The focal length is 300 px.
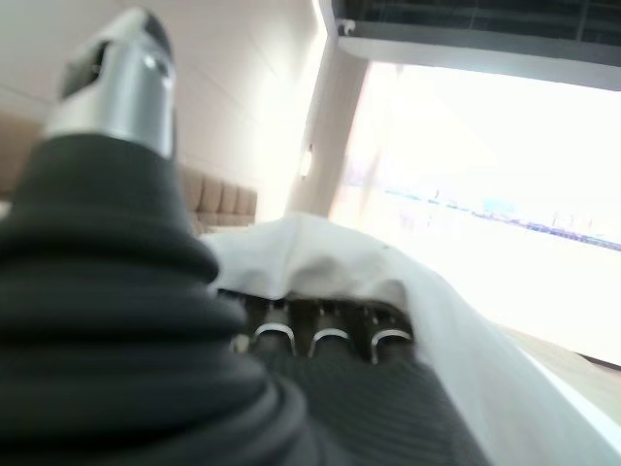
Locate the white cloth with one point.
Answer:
(319, 257)

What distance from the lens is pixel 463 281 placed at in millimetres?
2956
